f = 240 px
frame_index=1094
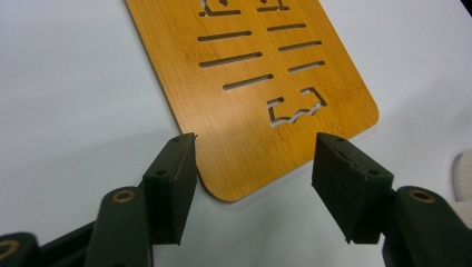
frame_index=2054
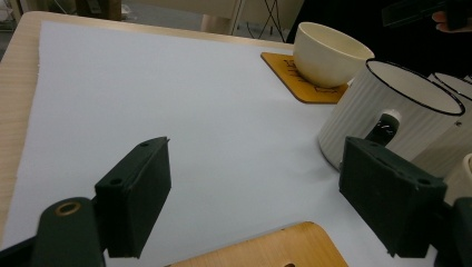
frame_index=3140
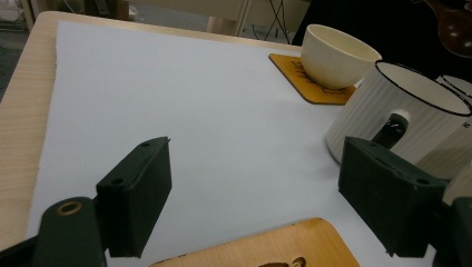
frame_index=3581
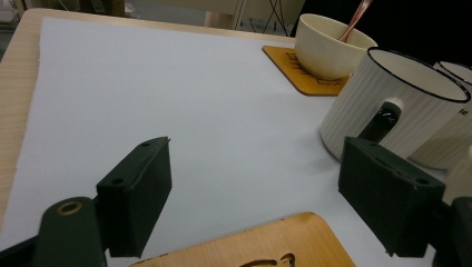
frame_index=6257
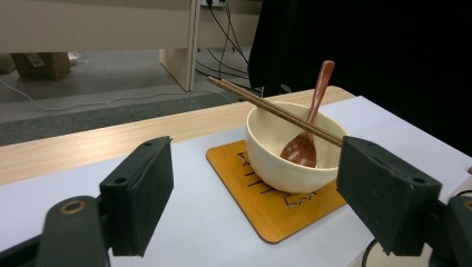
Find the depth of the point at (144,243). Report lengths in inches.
3
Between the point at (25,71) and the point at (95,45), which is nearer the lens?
point at (95,45)
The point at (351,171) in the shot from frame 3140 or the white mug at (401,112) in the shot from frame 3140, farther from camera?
white mug at (401,112) in the shot from frame 3140
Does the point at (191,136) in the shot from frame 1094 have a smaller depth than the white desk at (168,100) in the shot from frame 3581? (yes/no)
Yes.
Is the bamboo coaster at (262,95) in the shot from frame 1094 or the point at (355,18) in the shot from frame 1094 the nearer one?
bamboo coaster at (262,95) in the shot from frame 1094
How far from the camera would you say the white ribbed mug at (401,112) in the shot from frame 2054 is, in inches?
7
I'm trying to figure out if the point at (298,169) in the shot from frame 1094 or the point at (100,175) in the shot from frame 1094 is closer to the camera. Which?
point at (100,175) in the shot from frame 1094
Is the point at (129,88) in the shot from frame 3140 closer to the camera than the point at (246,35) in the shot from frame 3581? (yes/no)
Yes.
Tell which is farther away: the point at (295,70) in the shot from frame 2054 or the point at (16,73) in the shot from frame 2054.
point at (295,70) in the shot from frame 2054
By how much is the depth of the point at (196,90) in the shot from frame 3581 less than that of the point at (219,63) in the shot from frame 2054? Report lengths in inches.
3
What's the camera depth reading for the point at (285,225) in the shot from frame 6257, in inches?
10
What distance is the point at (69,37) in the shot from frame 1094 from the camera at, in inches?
4
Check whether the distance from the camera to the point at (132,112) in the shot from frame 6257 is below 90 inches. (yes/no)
Yes.
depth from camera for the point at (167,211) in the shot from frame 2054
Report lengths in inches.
7
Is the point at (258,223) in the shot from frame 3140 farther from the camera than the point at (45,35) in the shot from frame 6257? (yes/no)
No.
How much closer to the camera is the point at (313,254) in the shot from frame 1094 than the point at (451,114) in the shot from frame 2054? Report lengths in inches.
2
